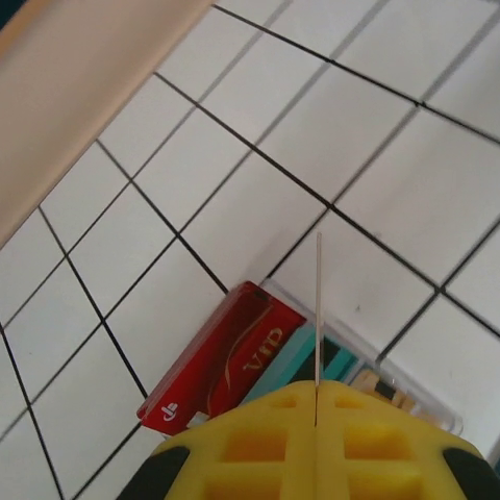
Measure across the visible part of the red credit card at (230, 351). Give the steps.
Real size ≈ 9.0 cm
Edge pixels: (166, 433), (274, 298)
Size in the image = sqrt((274 - 166)^2 + (433 - 298)^2) = 173 px
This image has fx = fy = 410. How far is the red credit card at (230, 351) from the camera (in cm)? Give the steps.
Distance = focal length * real size / size in the image = 410 * 9.0 / 173 = 21.3 cm
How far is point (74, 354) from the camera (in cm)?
35.5
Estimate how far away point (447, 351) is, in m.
0.234
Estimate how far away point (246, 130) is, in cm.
36.4
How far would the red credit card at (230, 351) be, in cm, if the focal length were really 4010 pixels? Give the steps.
Distance = focal length * real size / size in the image = 4010 * 9.0 / 173 = 208.6 cm
